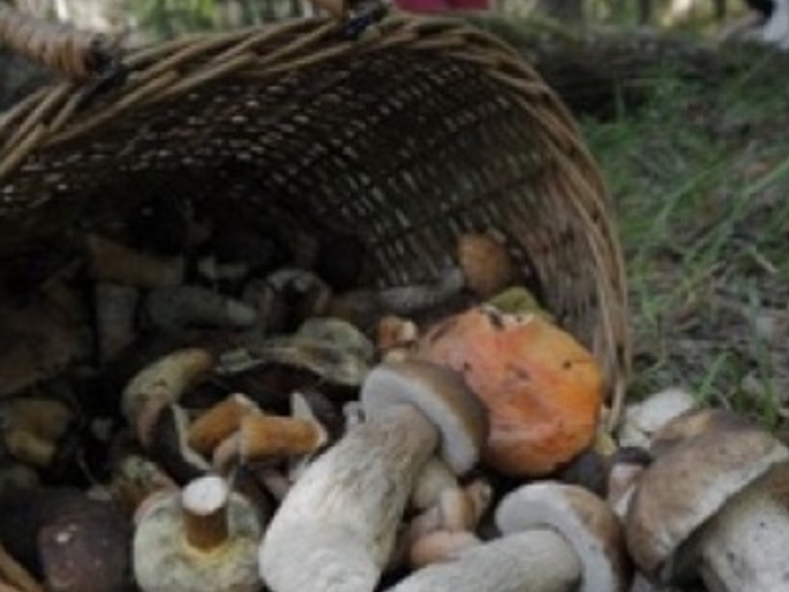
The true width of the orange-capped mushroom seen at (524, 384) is 93 mm.
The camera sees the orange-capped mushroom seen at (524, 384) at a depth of 654 mm.
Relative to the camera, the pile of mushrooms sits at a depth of 542 mm.
